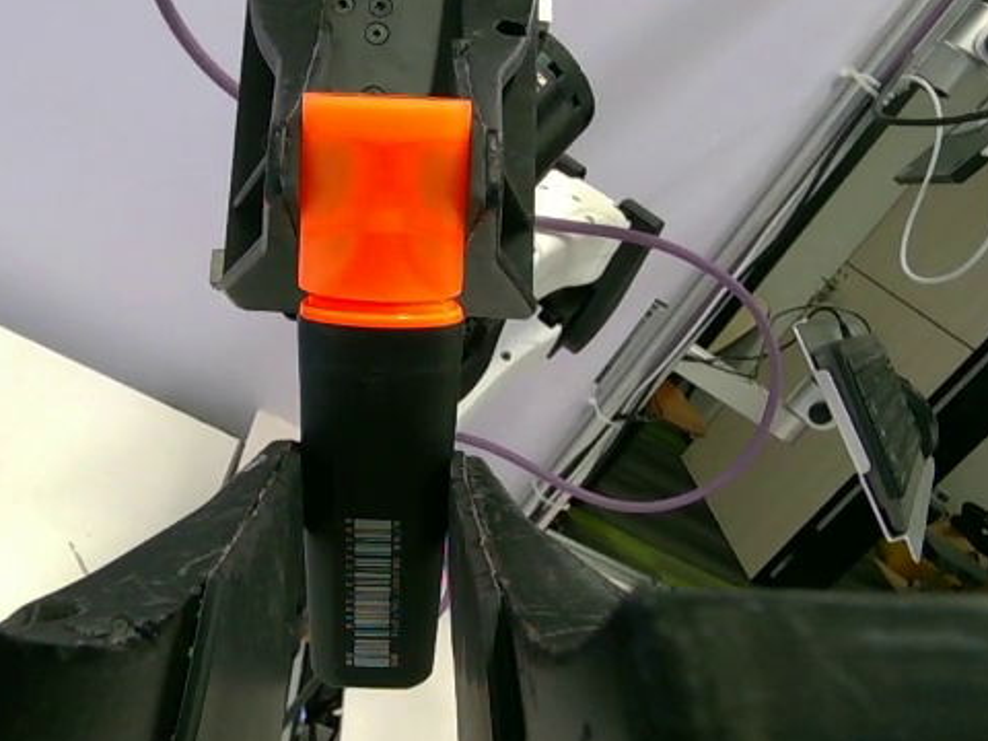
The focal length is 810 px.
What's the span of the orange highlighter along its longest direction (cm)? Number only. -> 10.4
